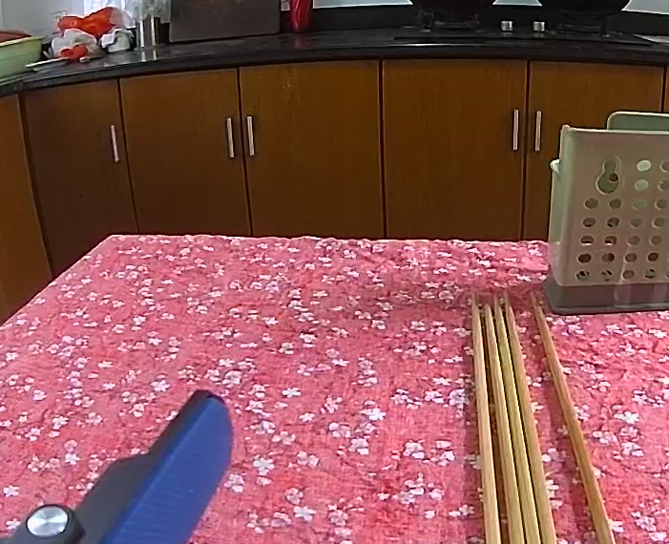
which is nearer, the spot at (304, 27) or the spot at (512, 487)
The spot at (512, 487), it seems.

Compute the depth of the spot at (667, 327) in camera coordinates.
About 0.38 m from the camera.

How much distance separates the camera from the spot at (212, 303)?
Close to 0.48 m.

distance camera the spot at (32, 265)
Its depth is about 1.74 m.

how far is the spot at (457, 87) from the spot at (32, 265) in real life
About 1.42 m, straight-line.

Looking at this photo, what's the depth of the spot at (457, 87)?
Maybe 1.41 m.

Camera-to-spot at (590, 86) range?
It's roughly 1.34 m from the lens.

